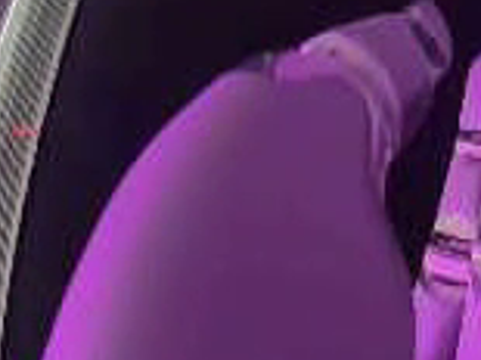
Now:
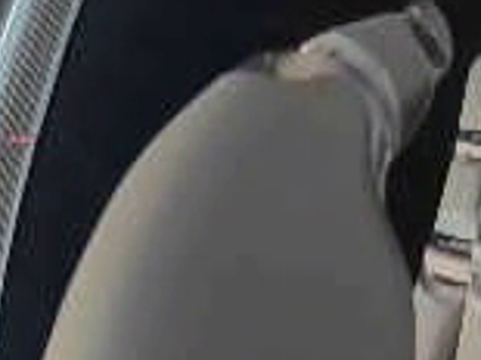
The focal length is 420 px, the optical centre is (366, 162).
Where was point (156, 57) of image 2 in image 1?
[158, 43]
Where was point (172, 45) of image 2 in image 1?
[173, 30]
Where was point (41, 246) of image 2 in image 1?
[47, 237]
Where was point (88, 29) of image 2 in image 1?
[88, 20]
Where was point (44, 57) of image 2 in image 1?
[45, 50]
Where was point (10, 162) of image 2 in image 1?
[13, 160]
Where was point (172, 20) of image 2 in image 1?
[172, 6]
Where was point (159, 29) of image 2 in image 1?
[160, 16]
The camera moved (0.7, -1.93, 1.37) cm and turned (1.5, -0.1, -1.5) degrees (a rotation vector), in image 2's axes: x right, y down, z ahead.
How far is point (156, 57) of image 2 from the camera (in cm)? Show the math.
Same point in image 1: (158, 43)
Lens distortion: too large to triangulate
Depth: about 98.4 cm
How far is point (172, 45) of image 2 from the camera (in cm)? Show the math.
Same point in image 1: (173, 30)
Lens distortion: too large to triangulate
Depth: about 97.3 cm
